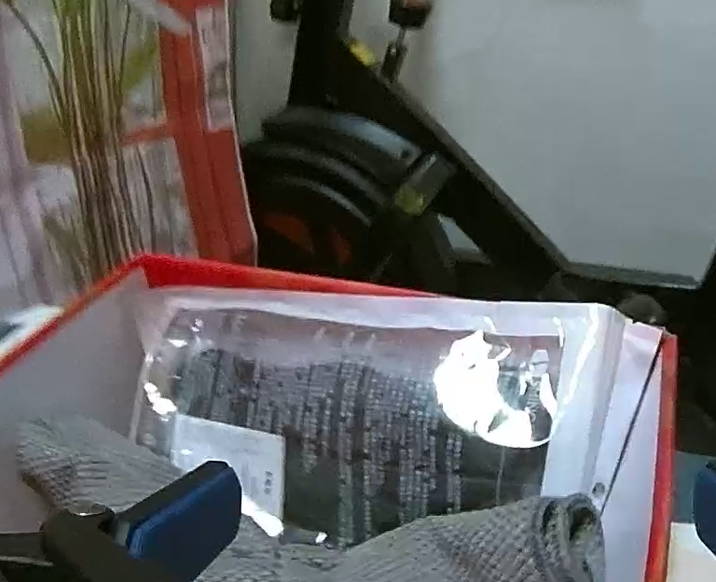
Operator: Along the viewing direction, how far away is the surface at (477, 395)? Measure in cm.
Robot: Approximately 29.5 cm.
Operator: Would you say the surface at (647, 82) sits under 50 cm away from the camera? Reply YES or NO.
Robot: NO
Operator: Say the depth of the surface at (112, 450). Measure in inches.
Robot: I'd say 12.5 in.
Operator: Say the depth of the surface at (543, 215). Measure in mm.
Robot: Roughly 1074 mm from the viewpoint.
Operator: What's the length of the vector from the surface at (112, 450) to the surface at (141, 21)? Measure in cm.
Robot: Straight line: 50.4 cm.
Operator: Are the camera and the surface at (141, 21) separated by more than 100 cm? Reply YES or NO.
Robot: NO
